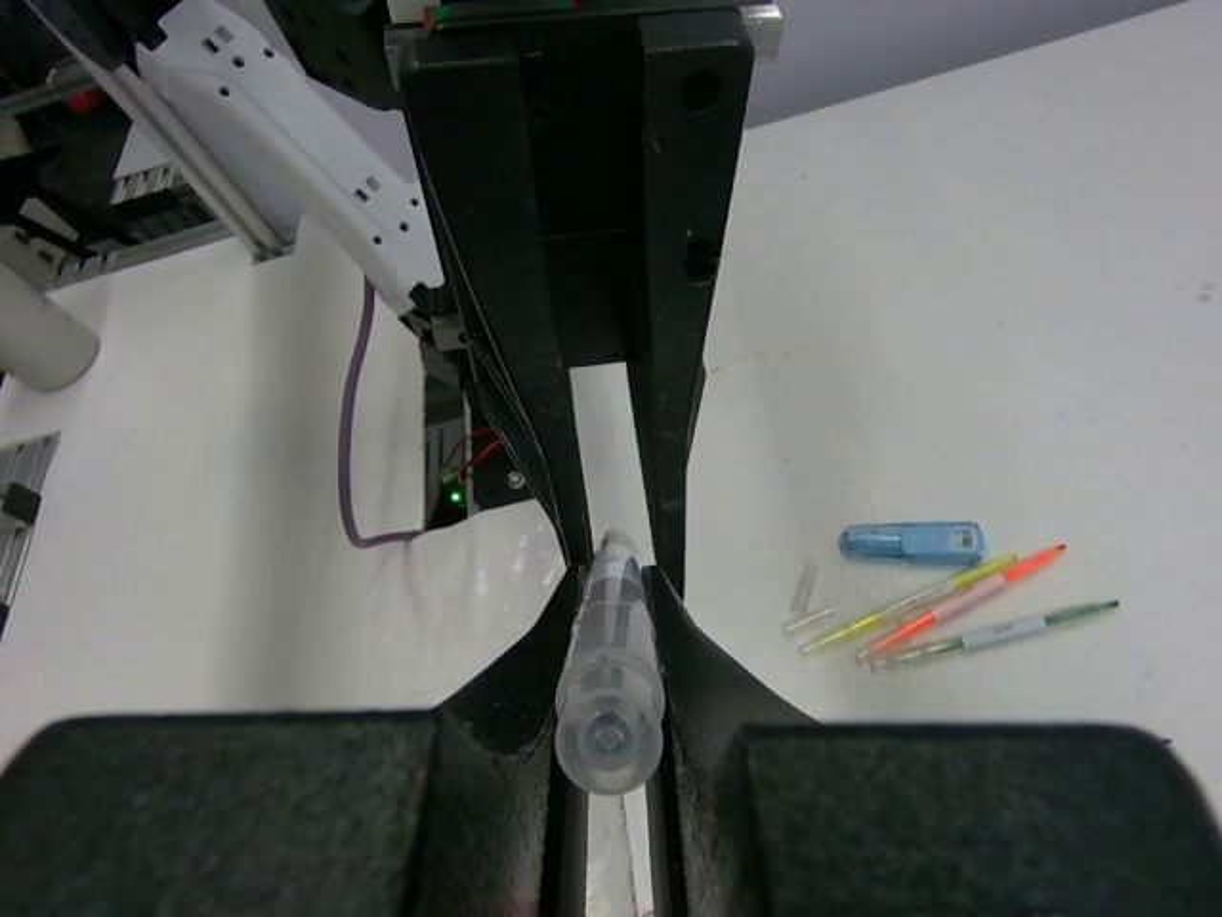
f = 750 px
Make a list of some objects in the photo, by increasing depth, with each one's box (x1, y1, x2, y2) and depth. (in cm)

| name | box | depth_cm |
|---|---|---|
| green pen | [869, 600, 1119, 669] | 43.7 |
| orange pen | [857, 544, 1065, 659] | 45.4 |
| yellow pen | [802, 554, 1018, 655] | 46.0 |

